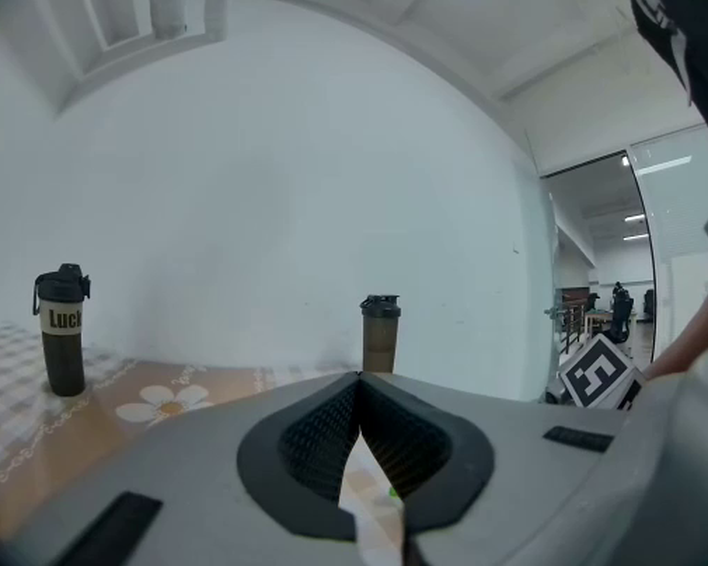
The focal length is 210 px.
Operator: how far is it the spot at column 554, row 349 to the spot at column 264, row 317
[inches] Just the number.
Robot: 99.9
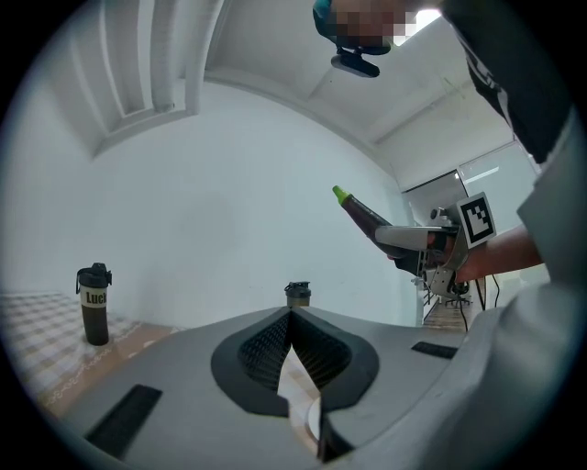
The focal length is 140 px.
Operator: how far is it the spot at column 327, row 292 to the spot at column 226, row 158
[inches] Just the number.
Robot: 36.9
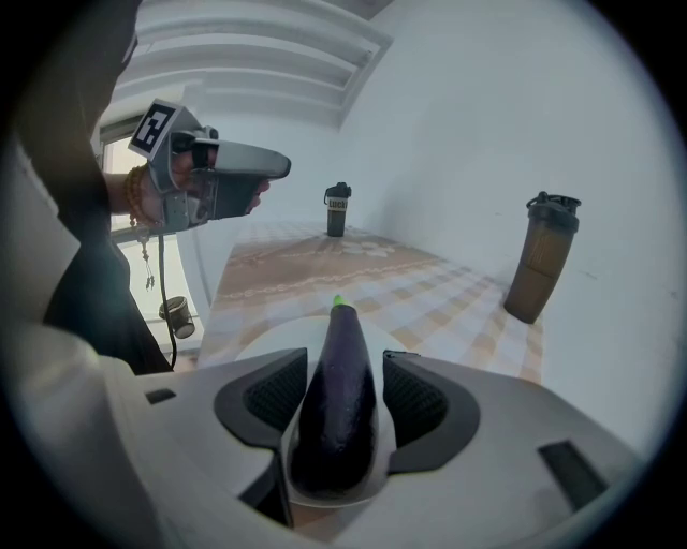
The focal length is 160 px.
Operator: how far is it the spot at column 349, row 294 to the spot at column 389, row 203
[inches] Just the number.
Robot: 23.3
